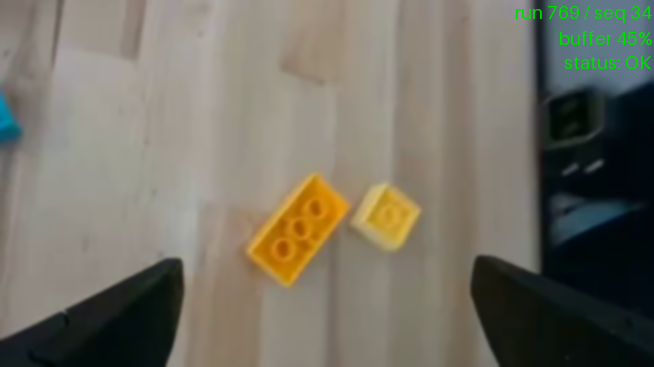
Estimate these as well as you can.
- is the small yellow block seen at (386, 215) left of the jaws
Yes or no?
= no
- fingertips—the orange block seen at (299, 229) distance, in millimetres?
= 149
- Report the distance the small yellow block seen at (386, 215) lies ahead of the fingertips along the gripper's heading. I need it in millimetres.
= 165
